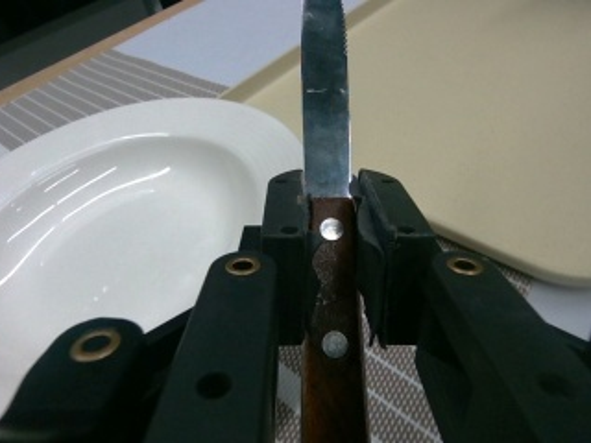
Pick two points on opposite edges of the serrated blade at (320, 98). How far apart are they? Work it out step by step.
Physical span ≈ 1.2 cm
Edge pixels: (304, 99), (348, 98)
Span in the image = √((348 - 304)² + (99 - 98)²) = 44 px
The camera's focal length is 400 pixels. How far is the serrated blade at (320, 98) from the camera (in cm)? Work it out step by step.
Distance = focal length · physical span / span in the image = 400 · 1.2 / 44 = 10.9 cm
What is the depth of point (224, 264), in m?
0.08
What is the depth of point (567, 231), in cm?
18.4
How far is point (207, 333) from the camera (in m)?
0.06
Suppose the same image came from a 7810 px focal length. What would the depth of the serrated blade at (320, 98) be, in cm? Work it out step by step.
Distance = focal length · physical span / span in the image = 7810 · 1.2 / 44 = 213.0 cm
